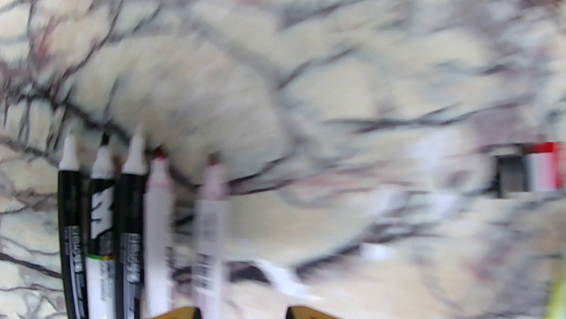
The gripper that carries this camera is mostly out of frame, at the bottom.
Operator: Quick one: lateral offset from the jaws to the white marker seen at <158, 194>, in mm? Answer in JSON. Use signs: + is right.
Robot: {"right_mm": -35}
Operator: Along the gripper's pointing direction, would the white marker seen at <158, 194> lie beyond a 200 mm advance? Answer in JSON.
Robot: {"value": false}
